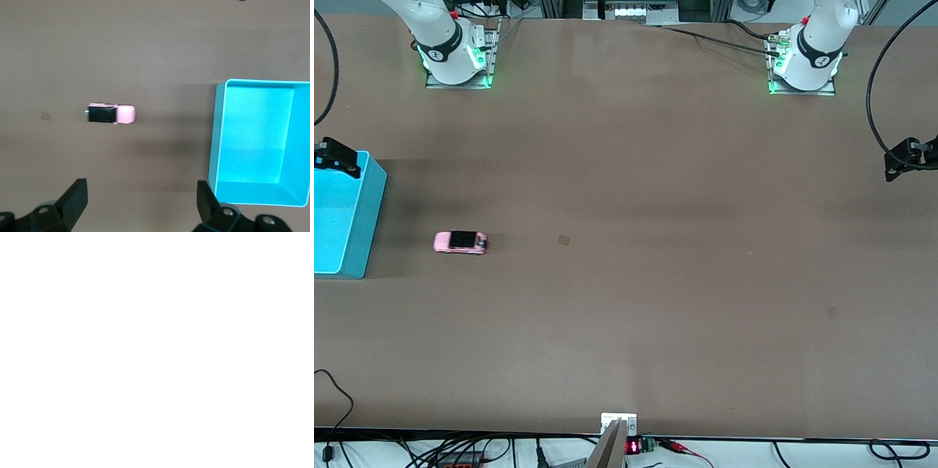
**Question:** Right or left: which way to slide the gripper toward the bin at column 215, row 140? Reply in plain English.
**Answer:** Right, I think.

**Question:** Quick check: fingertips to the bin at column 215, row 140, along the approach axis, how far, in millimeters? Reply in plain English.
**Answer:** I'd say 339 mm.

